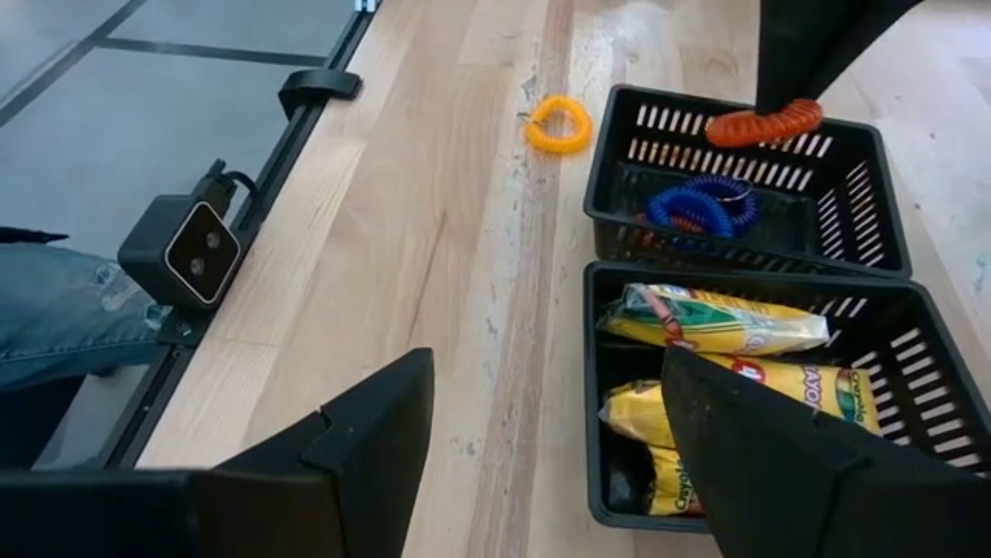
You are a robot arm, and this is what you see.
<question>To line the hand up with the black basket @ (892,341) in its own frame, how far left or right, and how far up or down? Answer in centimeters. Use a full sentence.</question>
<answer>To center the black basket @ (892,341) on the tool axis, the gripper moves 17.4 cm right and 5.3 cm down.</answer>
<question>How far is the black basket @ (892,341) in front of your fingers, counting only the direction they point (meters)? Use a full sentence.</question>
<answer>The forward distance from the fingertips along the tool axis to the black basket @ (892,341) is 0.113 m.</answer>
